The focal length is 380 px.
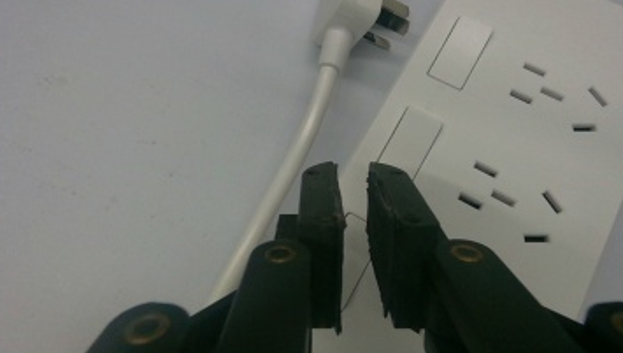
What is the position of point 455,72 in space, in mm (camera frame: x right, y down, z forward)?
(53, -38, 138)

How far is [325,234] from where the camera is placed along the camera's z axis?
0.076 meters

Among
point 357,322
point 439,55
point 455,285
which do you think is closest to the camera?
point 455,285

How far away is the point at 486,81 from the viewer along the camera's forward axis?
0.136 meters

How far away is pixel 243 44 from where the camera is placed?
177 millimetres

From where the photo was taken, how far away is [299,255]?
0.072m

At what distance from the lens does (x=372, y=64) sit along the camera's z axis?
0.557ft

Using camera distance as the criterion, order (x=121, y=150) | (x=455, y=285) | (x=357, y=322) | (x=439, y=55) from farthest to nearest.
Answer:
(x=121, y=150)
(x=439, y=55)
(x=357, y=322)
(x=455, y=285)

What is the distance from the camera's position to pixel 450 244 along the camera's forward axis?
7.3 cm

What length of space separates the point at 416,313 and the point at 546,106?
9.8 centimetres

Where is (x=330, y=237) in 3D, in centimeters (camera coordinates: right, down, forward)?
(0.4, 1.2, 7.6)

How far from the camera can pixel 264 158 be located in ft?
0.528

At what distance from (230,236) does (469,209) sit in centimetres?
9.0

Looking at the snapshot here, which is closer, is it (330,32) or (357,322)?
(357,322)

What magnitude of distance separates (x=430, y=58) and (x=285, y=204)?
0.079 meters

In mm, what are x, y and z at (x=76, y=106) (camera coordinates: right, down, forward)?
(-107, -32, 174)

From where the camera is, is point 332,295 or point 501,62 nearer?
point 332,295

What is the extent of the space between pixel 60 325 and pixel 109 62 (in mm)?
115

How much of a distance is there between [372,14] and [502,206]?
0.272 feet

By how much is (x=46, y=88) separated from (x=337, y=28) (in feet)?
0.451

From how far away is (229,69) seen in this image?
174 mm

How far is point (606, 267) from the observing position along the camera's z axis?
0.140m

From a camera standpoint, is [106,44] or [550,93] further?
[106,44]
